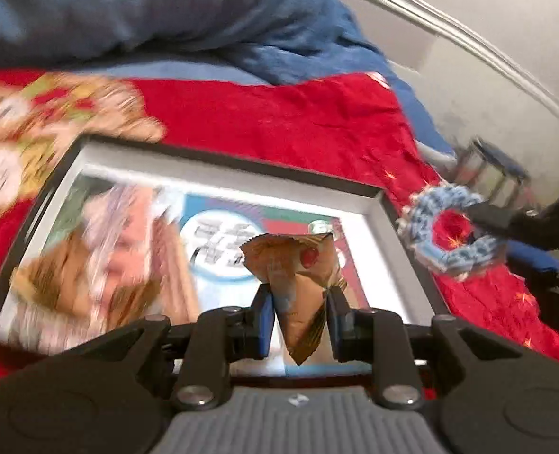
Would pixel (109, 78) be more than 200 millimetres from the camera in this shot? Yes
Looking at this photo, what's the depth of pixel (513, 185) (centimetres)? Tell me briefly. The range from the camera to pixel (513, 185) is 130.5 centimetres.
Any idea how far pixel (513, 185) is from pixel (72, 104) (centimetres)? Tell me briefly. Pixel (72, 104) lies at a distance from pixel (513, 185) of about 159.7 centimetres.
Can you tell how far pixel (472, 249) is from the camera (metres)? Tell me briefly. Looking through the camera, pixel (472, 249) is about 0.166 metres away.
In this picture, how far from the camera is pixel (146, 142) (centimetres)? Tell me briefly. The camera is separated from pixel (146, 142) by 30.3 centimetres.
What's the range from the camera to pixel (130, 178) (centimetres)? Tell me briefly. Pixel (130, 178) appears at a camera distance of 30.3 centimetres.
